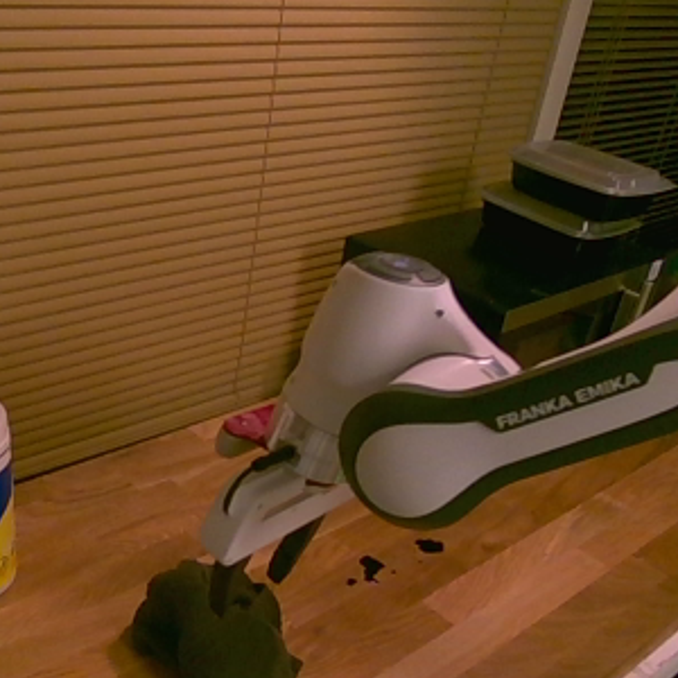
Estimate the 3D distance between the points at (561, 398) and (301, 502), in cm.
27.5
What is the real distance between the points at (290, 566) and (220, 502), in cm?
18.3
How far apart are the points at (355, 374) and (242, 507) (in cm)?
13.4
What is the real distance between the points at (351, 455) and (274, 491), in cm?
11.6
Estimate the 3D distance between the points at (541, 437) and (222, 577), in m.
0.34
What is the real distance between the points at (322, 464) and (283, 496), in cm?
4.0
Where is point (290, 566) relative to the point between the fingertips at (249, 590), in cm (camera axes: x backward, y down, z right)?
-1.0, -2.3, 4.0
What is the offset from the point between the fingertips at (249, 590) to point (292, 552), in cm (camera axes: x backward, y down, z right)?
-0.3, -3.6, 4.1
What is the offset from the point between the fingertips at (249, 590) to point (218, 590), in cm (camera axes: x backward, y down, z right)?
4.8, -0.7, -3.1
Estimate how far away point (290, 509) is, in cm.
75.1
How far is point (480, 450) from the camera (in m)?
0.56
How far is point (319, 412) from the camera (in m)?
0.69
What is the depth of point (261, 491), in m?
0.70
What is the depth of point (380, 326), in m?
0.64
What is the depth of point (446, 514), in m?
0.58
